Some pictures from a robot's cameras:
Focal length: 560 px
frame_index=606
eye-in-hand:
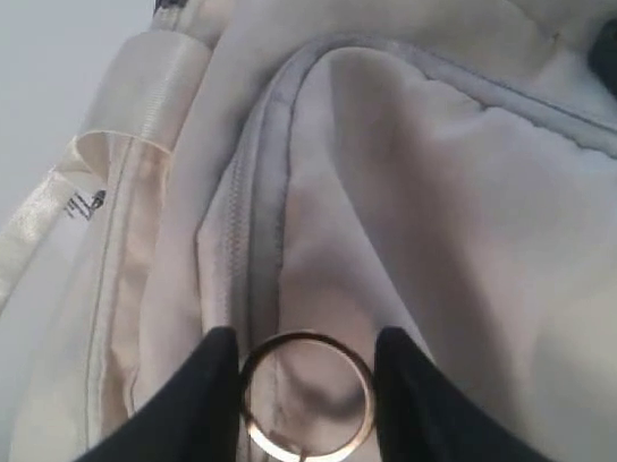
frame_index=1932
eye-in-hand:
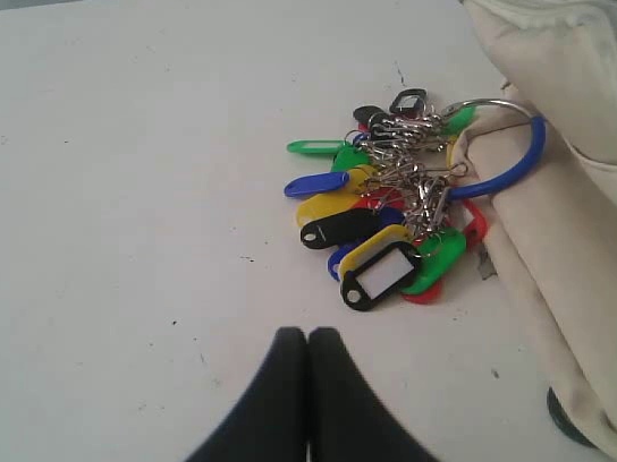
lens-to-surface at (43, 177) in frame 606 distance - 28 centimeters.
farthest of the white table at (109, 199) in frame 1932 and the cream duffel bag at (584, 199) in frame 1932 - The white table.
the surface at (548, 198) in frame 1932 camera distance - 30 centimeters.
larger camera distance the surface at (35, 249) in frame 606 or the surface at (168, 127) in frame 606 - The surface at (35, 249) in frame 606.
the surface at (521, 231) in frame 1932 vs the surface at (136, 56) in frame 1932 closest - The surface at (521, 231) in frame 1932.
